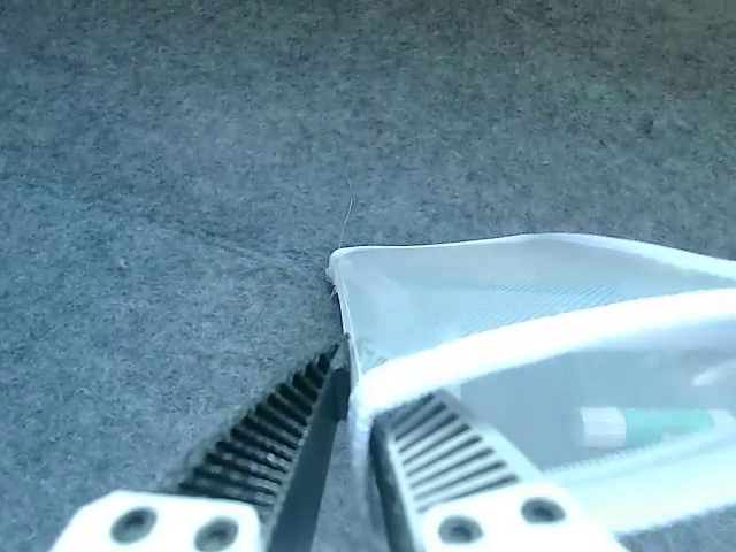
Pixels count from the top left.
Measured from the camera, the grey carpet near [174, 174] is 12.4 inches away.
From the lens, the spot at pixel [490, 444] is about 3.7 inches away.
Measured from the camera, the spot at pixel [305, 331] is 11.4 inches away.
In camera coordinates, the spot at pixel [200, 493] has a depth of 3.3 inches.
